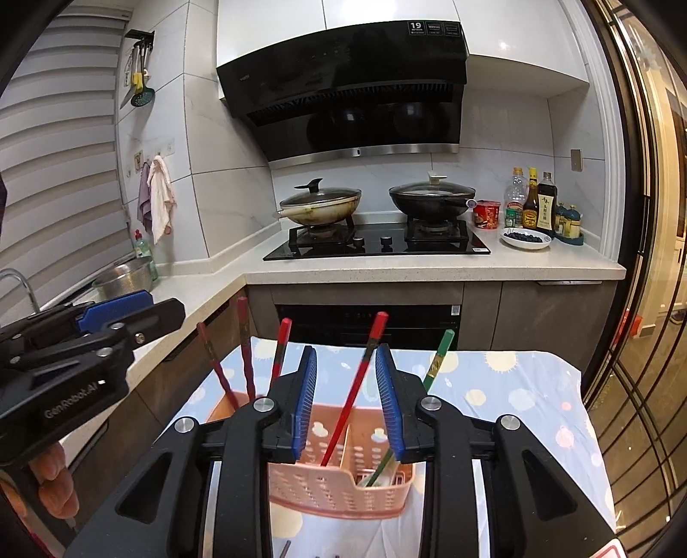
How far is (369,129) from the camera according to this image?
98.7 cm

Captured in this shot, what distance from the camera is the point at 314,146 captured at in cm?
107.9

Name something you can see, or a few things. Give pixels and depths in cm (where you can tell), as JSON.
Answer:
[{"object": "pale blue tablecloth", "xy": [515, 386], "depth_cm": 35.6}, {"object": "basket stand red chopsticks", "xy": [354, 391]}]

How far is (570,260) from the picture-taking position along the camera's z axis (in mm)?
636

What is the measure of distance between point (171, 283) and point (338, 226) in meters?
0.70

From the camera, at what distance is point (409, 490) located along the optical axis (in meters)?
0.24

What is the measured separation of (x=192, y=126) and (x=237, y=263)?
0.54 metres

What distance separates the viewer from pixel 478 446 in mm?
64

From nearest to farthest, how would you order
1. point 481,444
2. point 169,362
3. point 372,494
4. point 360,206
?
point 481,444
point 372,494
point 169,362
point 360,206

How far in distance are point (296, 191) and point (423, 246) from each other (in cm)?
75.1

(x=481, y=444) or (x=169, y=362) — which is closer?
(x=481, y=444)

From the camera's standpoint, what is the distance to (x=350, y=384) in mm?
421

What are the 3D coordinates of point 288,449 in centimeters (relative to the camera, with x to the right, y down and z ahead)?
(-1.6, 4.5, 6.4)

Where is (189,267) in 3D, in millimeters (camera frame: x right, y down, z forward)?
(-584, -80, 872)

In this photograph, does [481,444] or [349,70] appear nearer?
[481,444]

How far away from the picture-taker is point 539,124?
0.85m

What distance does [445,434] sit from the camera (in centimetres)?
6.4

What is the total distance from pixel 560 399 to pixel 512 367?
0.382 feet
